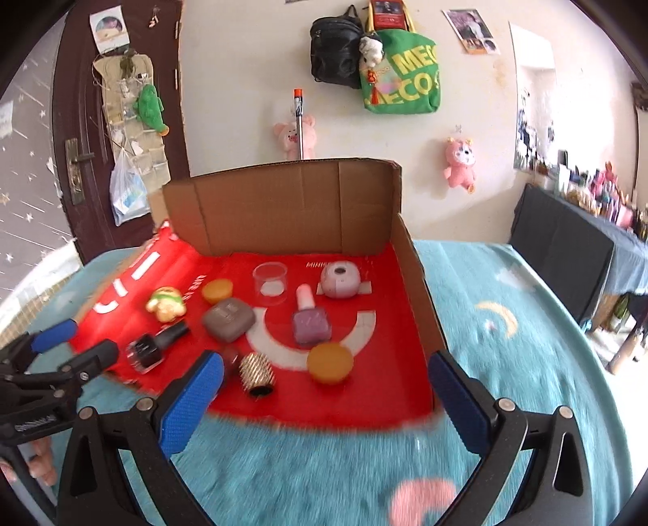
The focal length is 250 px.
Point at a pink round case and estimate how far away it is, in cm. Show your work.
Position in the image: (340, 279)
Opposite edges: (320, 279), (361, 279)
Size in pixels = 361 - 320 = 41 px
Actual size ~ 4.6 cm
Distance = focal length * actual size / size in pixels = 250 * 4.6 / 41 = 28.0 cm
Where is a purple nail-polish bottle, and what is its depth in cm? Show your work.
Position in the image: (310, 322)
Opposite edges: (293, 315), (325, 312)
Size in pixels = sqrt((325 - 293)**2 + (315 - 312)**2) = 32 px
Actual size ~ 3.1 cm
Distance = focal length * actual size / size in pixels = 250 * 3.1 / 32 = 24.2 cm
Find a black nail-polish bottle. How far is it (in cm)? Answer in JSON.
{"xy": [156, 344], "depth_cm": 20.3}
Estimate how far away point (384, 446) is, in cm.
14.5
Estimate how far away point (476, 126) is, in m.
0.82
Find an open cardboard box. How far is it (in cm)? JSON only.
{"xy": [284, 202], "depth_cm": 32.0}
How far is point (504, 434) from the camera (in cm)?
4.8
